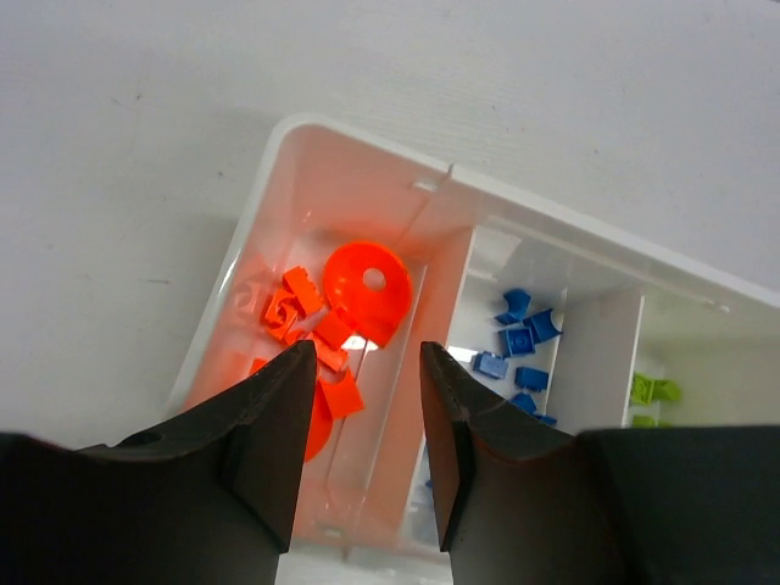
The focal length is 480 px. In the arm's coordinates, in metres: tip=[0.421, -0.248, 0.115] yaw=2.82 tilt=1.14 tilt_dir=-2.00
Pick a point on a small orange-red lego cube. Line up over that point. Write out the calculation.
Small orange-red lego cube: at (343, 395)
Where the gripper would land: (336, 375)
Gap right in the picture ≈ 0.003 m
Gap up in the picture ≈ -0.011 m
Picture right, in the arm's axes = (cos(yaw), sin(yaw)) = (cos(2.82), sin(2.82)) = (-0.949, 0.316)
Picture up, in the arm's axes = (-sin(yaw), cos(yaw)) = (-0.316, -0.949)
Move = gap right * picture right + gap up * picture up = 0.003 * (-0.949, 0.316) + (-0.011) * (-0.316, -0.949) = (0.001, 0.011) m
Goal = tip + move = (0.421, -0.248) + (0.001, 0.011) = (0.422, -0.237) m
Length of the move = sqrt(0.001^2 + 0.011^2) = 0.011 m
Lined up already (within 0.02 m)? 0.011 < 0.02, so yes
